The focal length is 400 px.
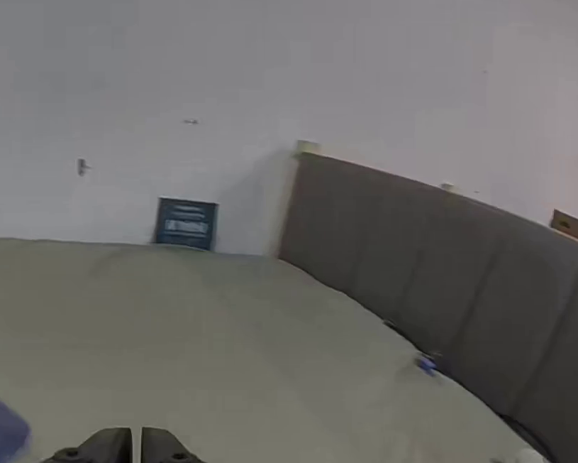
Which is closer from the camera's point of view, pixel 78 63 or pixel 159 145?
pixel 78 63

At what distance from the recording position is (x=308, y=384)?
1.793 feet

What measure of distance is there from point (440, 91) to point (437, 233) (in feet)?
3.453

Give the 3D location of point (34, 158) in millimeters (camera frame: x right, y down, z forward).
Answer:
(-598, -190, 822)

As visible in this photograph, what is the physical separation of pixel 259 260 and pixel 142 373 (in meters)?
0.626

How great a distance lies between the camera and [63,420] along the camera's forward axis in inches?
13.15

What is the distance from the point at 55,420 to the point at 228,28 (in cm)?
102.2

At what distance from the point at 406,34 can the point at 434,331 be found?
44.42 inches

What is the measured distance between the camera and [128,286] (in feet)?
2.291

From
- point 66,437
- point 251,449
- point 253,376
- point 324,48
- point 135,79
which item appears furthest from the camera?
point 324,48

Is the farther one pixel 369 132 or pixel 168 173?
pixel 369 132

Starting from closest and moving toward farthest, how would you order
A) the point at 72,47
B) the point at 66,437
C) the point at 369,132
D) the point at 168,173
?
the point at 66,437, the point at 72,47, the point at 168,173, the point at 369,132

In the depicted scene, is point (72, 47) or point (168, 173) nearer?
point (72, 47)

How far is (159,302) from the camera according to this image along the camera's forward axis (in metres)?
0.672

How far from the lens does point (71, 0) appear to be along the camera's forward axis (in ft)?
2.527

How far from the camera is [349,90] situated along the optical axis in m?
1.303

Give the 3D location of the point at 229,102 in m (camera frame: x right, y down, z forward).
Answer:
(-0.148, -0.355, 1.080)

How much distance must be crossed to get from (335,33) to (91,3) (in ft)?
2.444

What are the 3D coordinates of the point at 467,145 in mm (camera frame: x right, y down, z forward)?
(833, -380, 1762)

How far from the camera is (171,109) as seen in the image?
992 mm

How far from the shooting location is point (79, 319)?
53.2cm

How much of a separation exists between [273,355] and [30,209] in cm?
70.5

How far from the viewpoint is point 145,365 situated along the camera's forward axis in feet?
1.581
